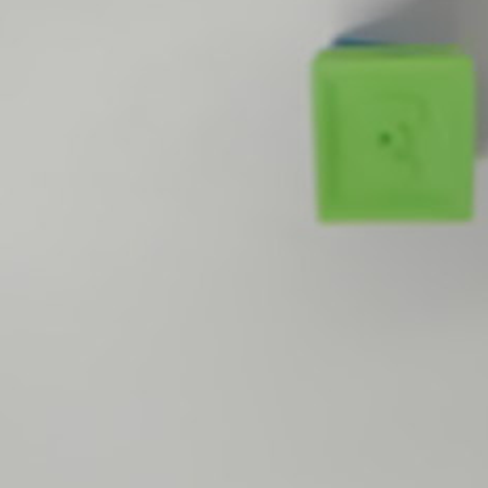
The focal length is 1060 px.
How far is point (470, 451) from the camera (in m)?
0.502
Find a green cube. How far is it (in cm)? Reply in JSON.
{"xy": [394, 105], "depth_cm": 35.6}
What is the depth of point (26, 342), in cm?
49.2
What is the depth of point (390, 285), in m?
0.479
